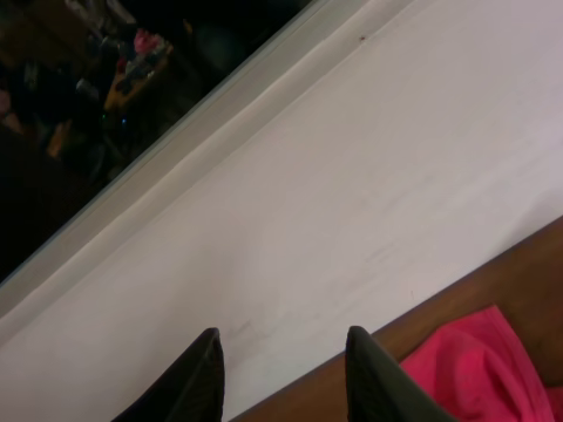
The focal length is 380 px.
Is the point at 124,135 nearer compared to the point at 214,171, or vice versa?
the point at 214,171

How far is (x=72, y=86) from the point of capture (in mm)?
2330

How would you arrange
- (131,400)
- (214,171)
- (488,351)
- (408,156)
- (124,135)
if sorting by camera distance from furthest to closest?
(124,135) → (131,400) → (488,351) → (408,156) → (214,171)

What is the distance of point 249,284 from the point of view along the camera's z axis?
0.421m

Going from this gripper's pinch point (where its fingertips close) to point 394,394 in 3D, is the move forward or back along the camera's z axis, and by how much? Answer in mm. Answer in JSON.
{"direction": "back", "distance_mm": 34}

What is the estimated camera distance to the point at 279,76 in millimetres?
293

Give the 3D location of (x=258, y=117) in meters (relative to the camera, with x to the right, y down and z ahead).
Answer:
(-0.018, -0.075, 0.306)

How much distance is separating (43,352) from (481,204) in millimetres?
513

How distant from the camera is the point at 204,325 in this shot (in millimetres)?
448

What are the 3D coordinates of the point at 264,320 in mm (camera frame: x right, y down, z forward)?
(-21, 135, 468)

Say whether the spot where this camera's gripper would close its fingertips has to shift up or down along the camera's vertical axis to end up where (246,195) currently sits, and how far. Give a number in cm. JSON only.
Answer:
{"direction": "up", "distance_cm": 4.8}

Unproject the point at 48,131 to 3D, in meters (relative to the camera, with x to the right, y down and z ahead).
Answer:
(-1.566, -0.533, 2.568)

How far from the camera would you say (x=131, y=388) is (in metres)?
0.495

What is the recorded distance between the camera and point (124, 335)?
0.429 meters

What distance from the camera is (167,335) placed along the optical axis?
1.459 ft

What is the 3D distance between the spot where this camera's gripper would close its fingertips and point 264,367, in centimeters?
47.5

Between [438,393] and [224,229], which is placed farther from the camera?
[438,393]

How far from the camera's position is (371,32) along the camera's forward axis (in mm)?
281

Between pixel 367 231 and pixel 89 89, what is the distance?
2.379m

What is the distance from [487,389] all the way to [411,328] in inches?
4.51

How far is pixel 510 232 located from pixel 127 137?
2.178 metres

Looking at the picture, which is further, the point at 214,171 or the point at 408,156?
the point at 408,156

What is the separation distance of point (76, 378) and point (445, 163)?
0.484 m

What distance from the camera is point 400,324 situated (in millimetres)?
524

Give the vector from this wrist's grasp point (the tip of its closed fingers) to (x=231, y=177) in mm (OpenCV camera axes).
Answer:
(-44, -63, 238)

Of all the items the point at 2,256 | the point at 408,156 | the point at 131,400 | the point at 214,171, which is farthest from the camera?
the point at 2,256

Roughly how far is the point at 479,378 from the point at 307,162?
0.324 meters
